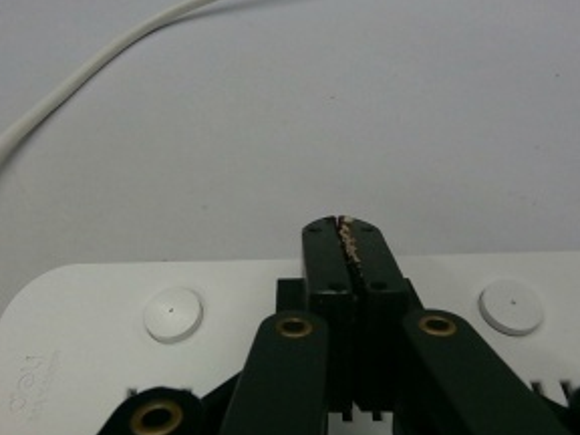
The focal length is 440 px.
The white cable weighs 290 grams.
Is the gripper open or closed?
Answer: It is closed.
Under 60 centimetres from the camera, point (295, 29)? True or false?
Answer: True.
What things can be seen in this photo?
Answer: A black gripper, a white plate with two round buttons or caps on it, a white cable and a pale surface are in view.
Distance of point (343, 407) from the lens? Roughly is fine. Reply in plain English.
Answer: Looks like 8 centimetres.
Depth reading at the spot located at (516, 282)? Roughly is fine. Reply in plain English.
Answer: I'd say 11 centimetres.
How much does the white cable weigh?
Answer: 290 grams
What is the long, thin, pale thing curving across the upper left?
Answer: It is a white cable.
